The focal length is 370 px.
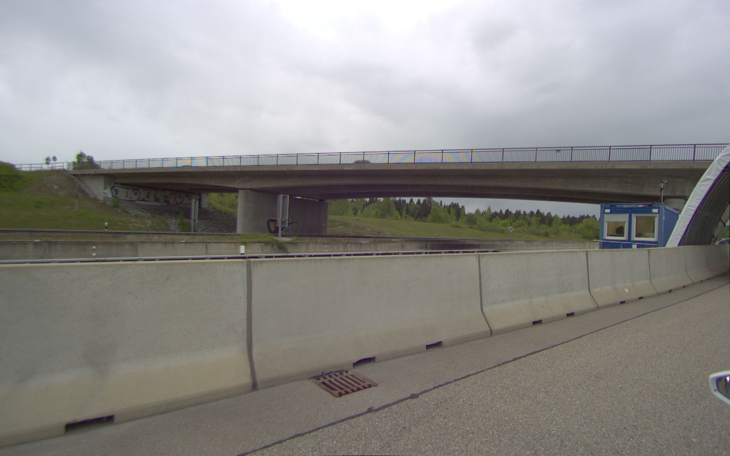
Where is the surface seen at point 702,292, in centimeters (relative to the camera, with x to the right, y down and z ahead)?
(888, 158, 993)

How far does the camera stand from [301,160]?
3835 cm

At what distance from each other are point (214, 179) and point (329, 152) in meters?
17.3

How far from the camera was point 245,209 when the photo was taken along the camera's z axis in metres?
43.2

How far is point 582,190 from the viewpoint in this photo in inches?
1223

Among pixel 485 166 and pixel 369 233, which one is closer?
pixel 485 166

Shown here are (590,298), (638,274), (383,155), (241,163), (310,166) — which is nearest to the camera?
(590,298)

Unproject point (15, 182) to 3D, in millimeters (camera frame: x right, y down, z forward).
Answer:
(-44928, -5903, 47725)

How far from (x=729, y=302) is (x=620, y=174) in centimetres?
2441

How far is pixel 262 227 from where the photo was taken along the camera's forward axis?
44795 millimetres

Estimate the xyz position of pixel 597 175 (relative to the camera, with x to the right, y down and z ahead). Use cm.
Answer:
(1838, -426, 2990)

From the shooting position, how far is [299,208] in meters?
48.3

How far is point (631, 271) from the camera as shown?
911cm

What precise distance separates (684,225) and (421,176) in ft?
73.4

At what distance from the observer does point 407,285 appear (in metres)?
4.77

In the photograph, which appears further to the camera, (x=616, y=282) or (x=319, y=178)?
(x=319, y=178)

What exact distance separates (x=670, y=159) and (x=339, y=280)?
31780 mm

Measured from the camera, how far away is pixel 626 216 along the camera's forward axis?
17.8 metres

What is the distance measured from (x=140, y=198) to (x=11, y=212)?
2100cm

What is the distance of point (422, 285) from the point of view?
16.2 feet

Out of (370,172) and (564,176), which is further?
(370,172)

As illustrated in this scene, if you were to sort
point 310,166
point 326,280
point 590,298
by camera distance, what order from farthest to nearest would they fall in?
point 310,166 → point 590,298 → point 326,280

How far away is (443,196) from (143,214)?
3993 centimetres
